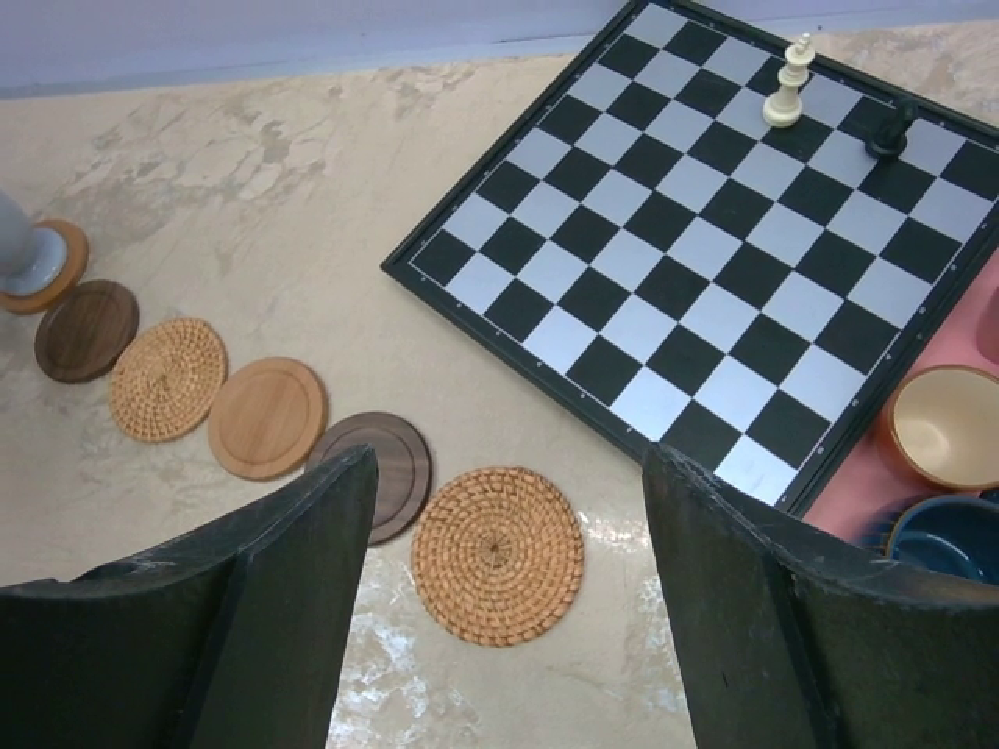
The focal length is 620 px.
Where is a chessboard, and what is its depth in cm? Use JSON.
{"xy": [701, 234], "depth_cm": 40.2}
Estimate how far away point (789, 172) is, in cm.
40.6
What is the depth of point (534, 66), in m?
0.504
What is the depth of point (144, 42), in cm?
57.9
